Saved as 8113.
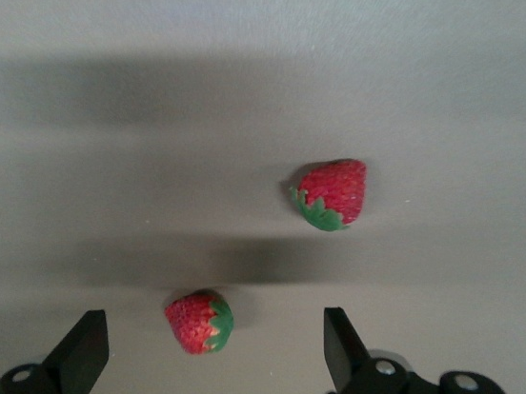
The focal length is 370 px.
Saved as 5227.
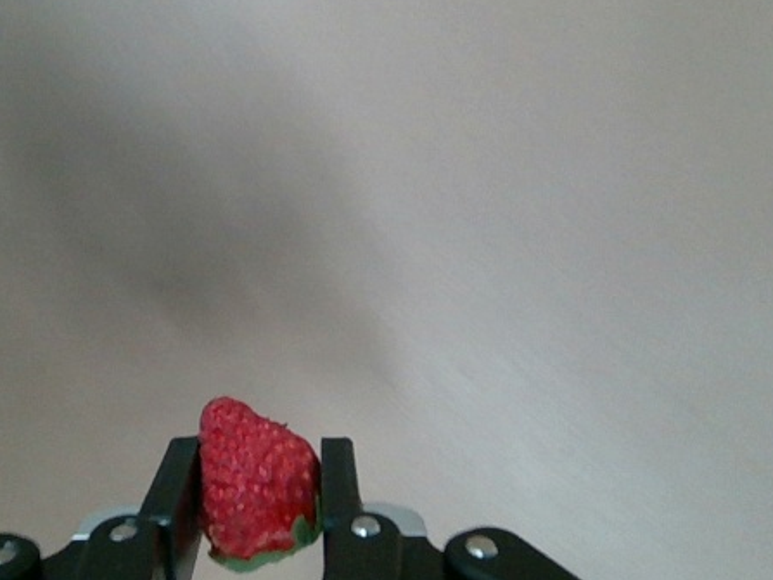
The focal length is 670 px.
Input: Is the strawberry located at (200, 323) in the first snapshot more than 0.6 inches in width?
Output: yep
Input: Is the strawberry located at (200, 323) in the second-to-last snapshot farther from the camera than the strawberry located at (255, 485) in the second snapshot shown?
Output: yep
